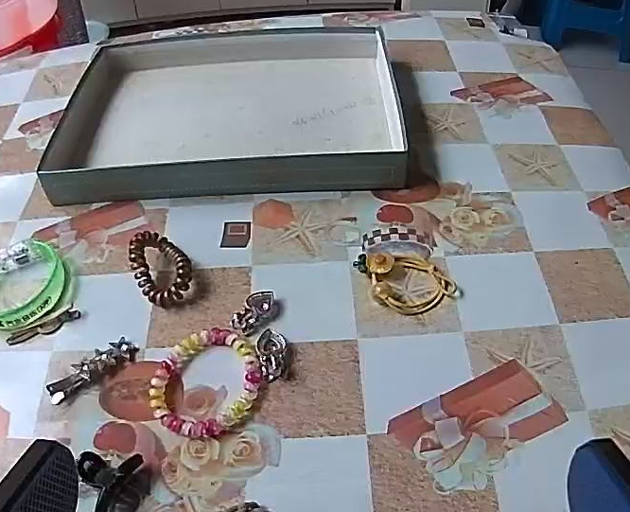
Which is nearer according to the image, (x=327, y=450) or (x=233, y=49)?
(x=327, y=450)

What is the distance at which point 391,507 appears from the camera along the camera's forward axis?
0.28 metres

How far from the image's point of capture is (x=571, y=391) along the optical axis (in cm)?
32.0

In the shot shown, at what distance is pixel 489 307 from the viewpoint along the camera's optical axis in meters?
0.37

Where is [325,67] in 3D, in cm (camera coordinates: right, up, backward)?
(1.1, 19.0, -56.6)

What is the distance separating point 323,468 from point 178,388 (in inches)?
3.91

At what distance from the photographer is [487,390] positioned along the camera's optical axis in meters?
0.33

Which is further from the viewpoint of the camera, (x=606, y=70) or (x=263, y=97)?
(x=606, y=70)

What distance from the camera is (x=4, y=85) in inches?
23.21

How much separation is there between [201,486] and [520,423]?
7.19 inches

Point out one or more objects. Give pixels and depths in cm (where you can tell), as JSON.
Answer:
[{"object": "tray", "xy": [233, 181], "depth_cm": 43.5}, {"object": "bead bracelet", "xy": [207, 383]}]

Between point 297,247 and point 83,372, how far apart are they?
169 millimetres

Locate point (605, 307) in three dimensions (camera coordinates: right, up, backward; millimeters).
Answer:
(199, -33, -362)

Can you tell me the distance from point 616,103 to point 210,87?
4.738ft

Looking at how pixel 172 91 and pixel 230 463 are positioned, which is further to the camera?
pixel 172 91

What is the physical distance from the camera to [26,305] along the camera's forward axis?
1.185ft

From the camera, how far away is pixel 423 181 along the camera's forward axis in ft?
1.48

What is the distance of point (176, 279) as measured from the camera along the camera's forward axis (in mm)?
371
